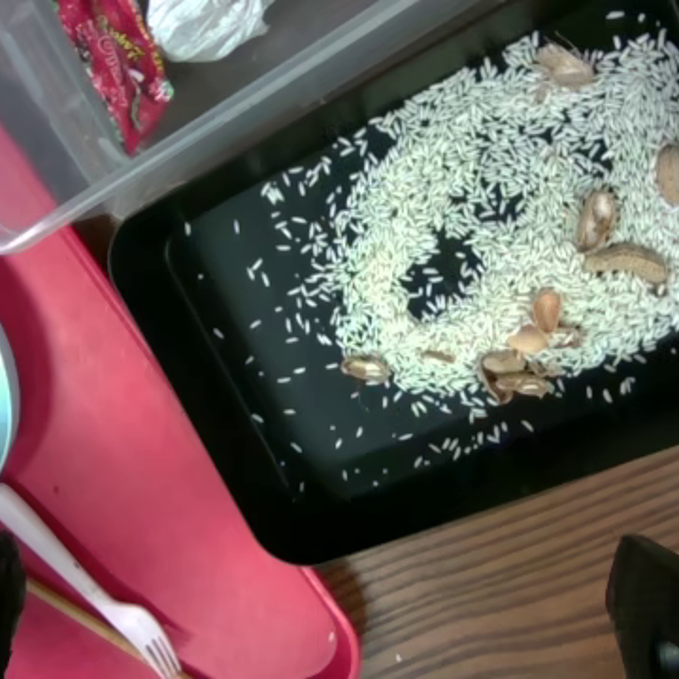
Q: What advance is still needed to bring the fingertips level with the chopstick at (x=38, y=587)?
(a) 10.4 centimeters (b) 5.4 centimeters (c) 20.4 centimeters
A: c
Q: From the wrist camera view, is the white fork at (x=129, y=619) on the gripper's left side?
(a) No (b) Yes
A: b
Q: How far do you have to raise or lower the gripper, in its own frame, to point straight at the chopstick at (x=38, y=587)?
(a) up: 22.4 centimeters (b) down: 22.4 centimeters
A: b
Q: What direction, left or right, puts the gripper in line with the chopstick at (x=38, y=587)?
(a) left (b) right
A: a
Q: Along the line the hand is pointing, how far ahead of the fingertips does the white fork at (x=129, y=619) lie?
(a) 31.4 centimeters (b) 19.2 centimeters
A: b
